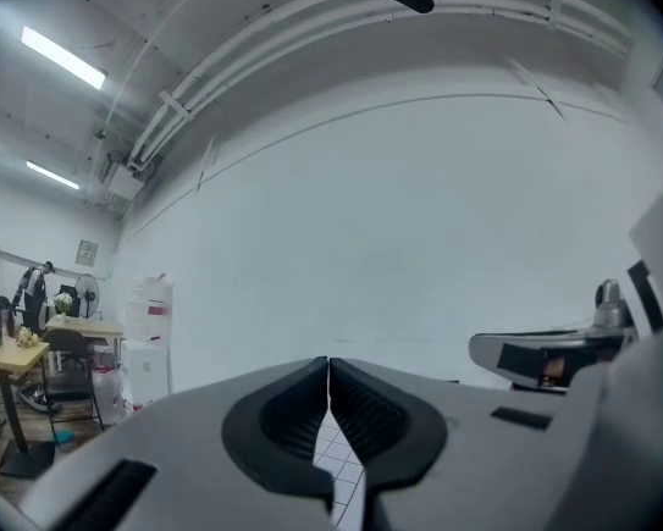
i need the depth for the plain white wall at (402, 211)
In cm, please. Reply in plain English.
I'd say 64 cm.
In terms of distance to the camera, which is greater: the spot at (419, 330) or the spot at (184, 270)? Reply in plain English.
The spot at (184, 270) is the more distant one.
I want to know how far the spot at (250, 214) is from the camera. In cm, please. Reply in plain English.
It's 95 cm away.
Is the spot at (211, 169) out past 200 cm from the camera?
No.
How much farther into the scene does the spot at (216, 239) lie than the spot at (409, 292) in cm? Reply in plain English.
It's 47 cm deeper.
